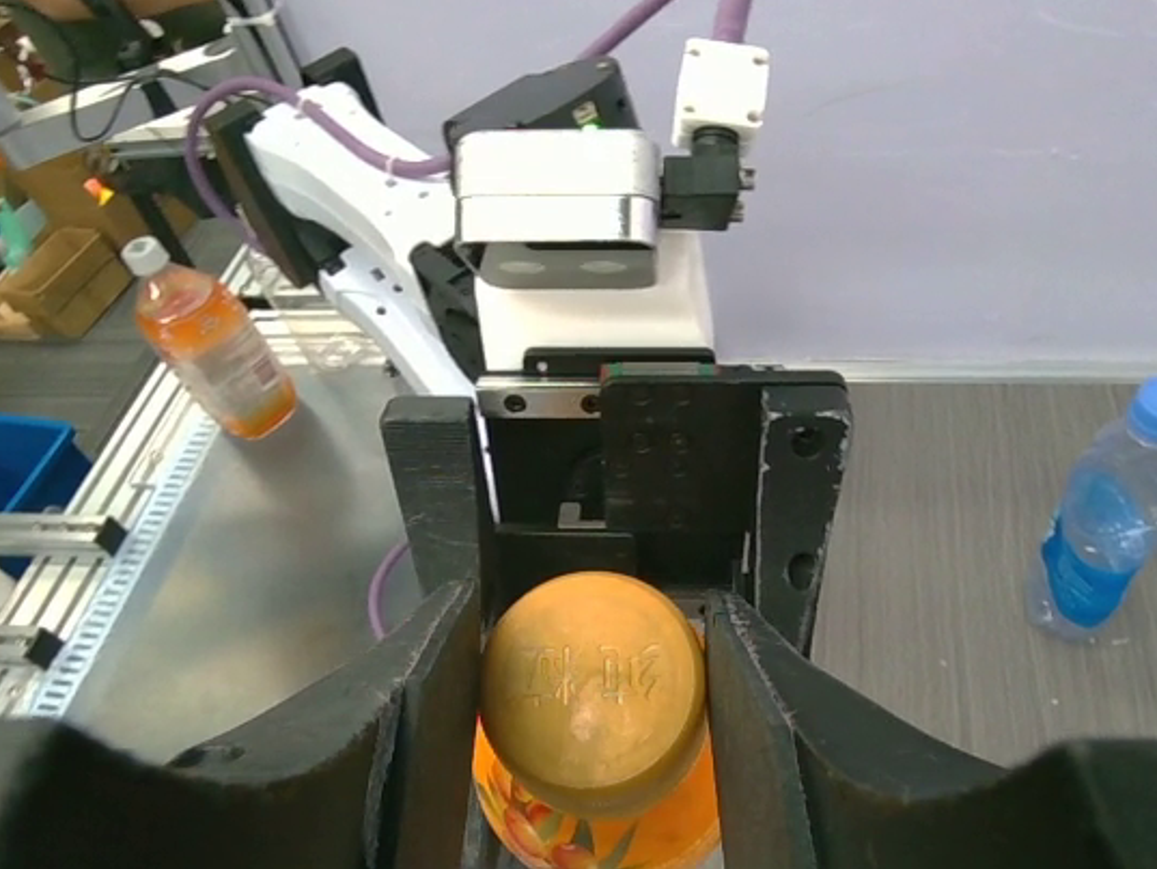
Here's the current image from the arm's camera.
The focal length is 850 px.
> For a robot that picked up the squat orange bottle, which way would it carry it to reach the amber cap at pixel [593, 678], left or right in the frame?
right
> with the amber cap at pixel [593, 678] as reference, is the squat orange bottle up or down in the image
up
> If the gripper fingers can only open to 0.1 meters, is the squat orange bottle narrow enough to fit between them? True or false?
true
